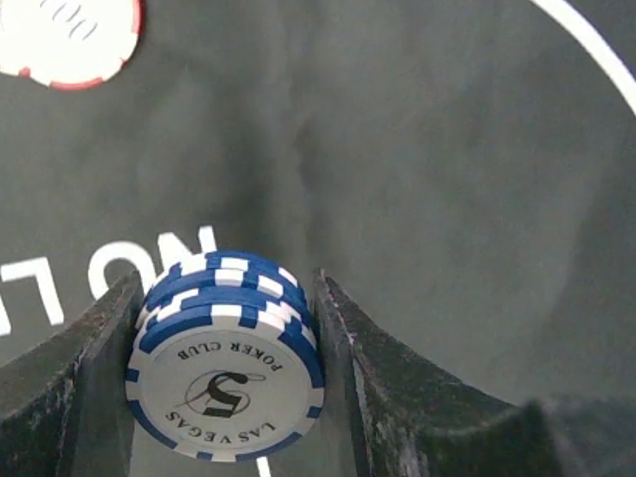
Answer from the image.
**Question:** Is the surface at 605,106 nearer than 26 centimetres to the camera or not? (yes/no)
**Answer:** yes

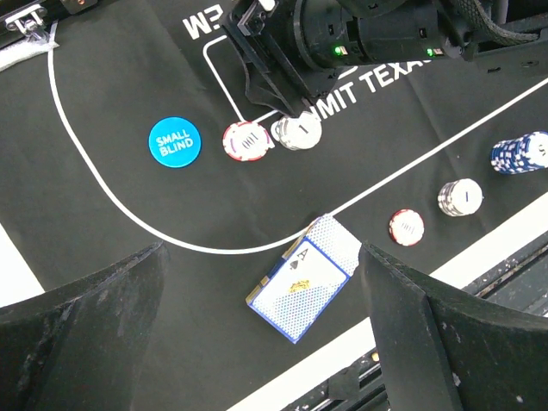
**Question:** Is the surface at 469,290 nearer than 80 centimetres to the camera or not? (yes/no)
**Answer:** yes

